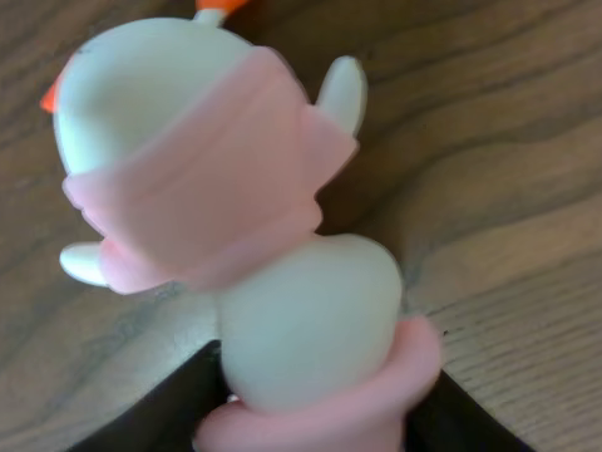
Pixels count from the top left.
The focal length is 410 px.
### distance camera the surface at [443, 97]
About 110 mm.

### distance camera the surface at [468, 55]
About 108 mm.

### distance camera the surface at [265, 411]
About 71 mm.

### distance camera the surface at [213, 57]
About 74 mm.

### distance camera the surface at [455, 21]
About 106 mm.

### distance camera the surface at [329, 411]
About 69 mm.

